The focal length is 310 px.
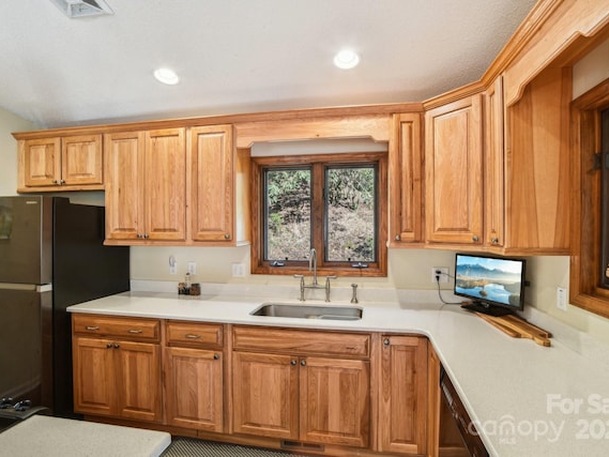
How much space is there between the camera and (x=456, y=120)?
179 centimetres

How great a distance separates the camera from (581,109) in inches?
54.7

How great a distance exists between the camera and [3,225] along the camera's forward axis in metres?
2.15

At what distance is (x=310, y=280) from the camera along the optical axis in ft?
8.27

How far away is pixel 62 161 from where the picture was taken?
8.59 feet

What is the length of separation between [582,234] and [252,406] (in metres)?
2.06

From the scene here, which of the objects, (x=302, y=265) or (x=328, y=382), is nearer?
(x=328, y=382)

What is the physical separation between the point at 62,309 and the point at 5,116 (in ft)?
5.90

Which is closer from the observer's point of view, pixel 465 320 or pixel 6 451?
pixel 6 451

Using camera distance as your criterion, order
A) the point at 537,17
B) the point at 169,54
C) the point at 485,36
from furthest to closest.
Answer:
1. the point at 169,54
2. the point at 485,36
3. the point at 537,17

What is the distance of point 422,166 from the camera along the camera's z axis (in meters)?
2.00

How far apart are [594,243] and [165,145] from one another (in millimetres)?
2716

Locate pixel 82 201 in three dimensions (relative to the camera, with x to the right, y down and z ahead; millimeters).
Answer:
(-2020, -244, 2882)

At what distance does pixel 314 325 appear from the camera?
187cm

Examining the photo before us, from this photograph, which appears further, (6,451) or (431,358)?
(431,358)

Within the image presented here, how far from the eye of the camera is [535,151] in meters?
1.45

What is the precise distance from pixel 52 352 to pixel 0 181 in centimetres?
153

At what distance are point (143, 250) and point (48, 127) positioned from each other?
1.40 m

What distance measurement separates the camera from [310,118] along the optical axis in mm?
2172

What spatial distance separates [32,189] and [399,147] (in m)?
3.03

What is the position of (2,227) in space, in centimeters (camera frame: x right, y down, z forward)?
(-203, -1, 215)

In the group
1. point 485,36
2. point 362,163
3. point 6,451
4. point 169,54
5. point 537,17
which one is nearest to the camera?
point 6,451

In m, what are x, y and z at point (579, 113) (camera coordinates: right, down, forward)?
(1.29, -0.54, 1.40)
